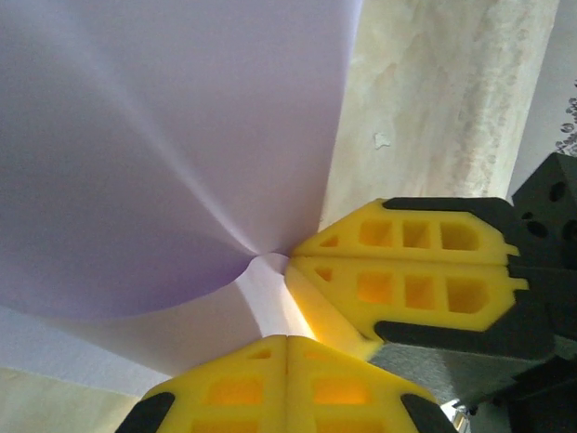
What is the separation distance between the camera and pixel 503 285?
0.10 metres

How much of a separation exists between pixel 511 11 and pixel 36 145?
329 millimetres

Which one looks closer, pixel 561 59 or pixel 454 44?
pixel 454 44

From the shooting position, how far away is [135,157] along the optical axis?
72 millimetres

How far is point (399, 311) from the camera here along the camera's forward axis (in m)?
0.10

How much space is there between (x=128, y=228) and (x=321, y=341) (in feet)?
0.22

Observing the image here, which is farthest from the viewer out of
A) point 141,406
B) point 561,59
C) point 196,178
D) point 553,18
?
point 561,59

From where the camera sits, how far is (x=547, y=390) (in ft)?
0.33

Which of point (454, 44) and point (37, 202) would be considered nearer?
point (37, 202)

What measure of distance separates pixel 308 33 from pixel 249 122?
32 millimetres

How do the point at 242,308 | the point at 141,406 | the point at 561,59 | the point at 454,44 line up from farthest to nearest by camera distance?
1. the point at 561,59
2. the point at 454,44
3. the point at 242,308
4. the point at 141,406

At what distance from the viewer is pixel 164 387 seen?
66 mm

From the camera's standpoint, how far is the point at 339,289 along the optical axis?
10.4cm

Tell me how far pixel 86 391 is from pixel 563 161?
153 millimetres

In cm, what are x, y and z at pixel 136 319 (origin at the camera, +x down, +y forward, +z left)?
(2.3, 8.2, 3.5)

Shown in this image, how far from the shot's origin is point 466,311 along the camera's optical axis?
10.1 centimetres

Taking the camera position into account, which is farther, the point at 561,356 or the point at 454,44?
the point at 454,44

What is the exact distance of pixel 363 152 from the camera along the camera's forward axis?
14.8 centimetres

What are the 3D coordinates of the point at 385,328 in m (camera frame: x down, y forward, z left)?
(0.029, 0.093, -0.025)

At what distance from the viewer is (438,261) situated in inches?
4.10

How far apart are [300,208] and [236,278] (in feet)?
0.11

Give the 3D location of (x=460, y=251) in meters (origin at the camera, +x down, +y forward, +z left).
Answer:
(0.010, 0.105, -0.049)

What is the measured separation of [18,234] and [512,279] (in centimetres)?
11.1
